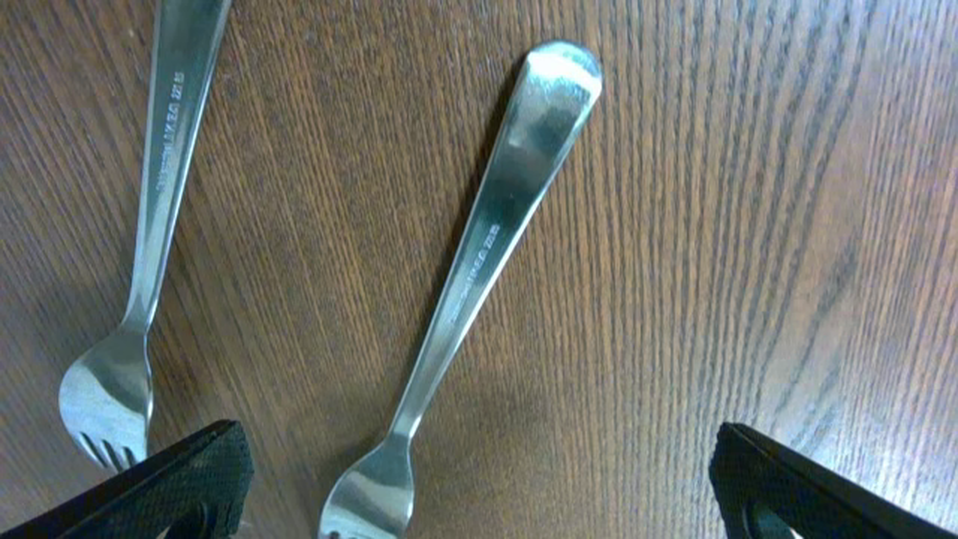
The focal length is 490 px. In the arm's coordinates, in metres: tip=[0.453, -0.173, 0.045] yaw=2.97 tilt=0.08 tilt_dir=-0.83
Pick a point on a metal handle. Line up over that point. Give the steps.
Metal handle: pixel (177, 62)
Where the gripper would land: (487, 323)
Gap right in the image ~ -0.077 m
Gap up in the image ~ 0.070 m
Image right, in the arm's axes = (cos(yaw), sin(yaw)) = (cos(2.97), sin(2.97)) = (-0.985, 0.171)
Image up, in the arm's axes = (-sin(yaw), cos(yaw)) = (-0.171, -0.985)
Move = gap right * image right + gap up * image up = -0.077 * (-0.985, 0.171) + 0.070 * (-0.171, -0.985) = (0.064, -0.082) m
Goal = tip + move = (0.453, -0.173) + (0.064, -0.082) = (0.517, -0.255) m
Length of the move = sqrt(0.064**2 + (-0.082)**2) = 0.104 m
Already lined up (within 0.02 m)? 0.104 >= 0.02, so no
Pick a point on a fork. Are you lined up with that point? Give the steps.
Fork: pixel (367, 509)
Where the gripper would land: (487, 323)
Gap right in the image ~ -0.038 m
Gap up in the image ~ -0.066 m
Image right, in the arm's axes = (cos(yaw), sin(yaw)) = (cos(2.97), sin(2.97)) = (-0.985, 0.171)
Image up, in the arm's axes = (-sin(yaw), cos(yaw)) = (-0.171, -0.985)
Move = gap right * image right + gap up * image up = -0.038 * (-0.985, 0.171) + (-0.066) * (-0.171, -0.985) = (0.049, 0.059) m
Goal = tip + move = (0.453, -0.173) + (0.049, 0.059) = (0.502, -0.114) m
Length of the move = sqrt(0.049**2 + 0.059**2) = 0.077 m
Lined up (within 0.02 m)? 0.077 >= 0.02, so no
